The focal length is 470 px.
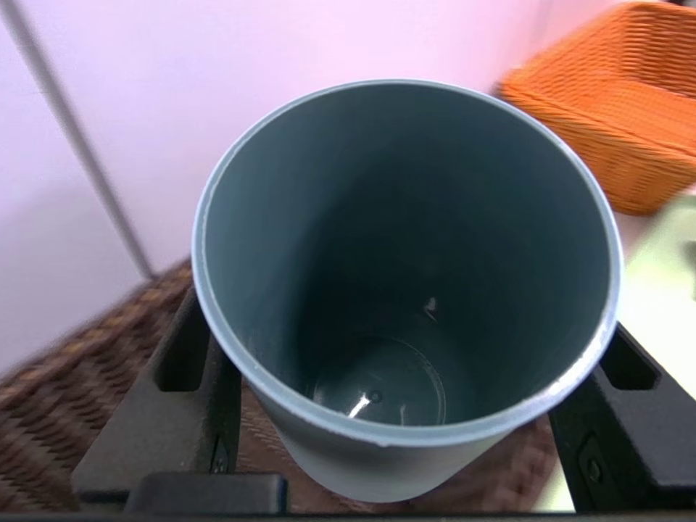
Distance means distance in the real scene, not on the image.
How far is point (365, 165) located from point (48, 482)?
0.774 ft

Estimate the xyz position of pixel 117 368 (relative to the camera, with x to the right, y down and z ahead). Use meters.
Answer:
(-0.116, 0.054, 0.233)

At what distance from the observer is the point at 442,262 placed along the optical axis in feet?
0.431

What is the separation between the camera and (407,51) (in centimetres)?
31.9

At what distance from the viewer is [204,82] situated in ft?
0.716

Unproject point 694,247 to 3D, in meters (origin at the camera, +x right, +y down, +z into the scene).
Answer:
(0.287, -0.011, 0.385)

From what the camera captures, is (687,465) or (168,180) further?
(168,180)

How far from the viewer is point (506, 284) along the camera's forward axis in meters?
0.113

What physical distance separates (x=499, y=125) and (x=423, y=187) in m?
0.026

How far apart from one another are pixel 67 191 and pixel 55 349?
7.6cm

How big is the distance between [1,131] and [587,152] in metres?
0.399

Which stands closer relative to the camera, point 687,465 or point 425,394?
point 687,465

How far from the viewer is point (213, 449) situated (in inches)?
3.09

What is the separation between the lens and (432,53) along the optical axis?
34.0 centimetres

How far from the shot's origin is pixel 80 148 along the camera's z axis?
0.191 metres

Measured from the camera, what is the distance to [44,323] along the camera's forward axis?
21.3cm

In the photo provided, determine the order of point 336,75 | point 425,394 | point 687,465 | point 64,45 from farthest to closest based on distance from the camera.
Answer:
point 336,75 > point 64,45 > point 425,394 > point 687,465

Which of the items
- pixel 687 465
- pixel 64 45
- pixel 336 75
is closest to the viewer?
pixel 687 465

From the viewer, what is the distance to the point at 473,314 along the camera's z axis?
0.130 metres

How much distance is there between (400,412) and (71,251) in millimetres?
162

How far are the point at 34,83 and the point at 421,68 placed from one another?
0.823ft

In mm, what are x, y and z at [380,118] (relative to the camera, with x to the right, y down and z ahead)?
(7, -31, 102)

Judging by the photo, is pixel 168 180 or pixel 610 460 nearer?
pixel 610 460
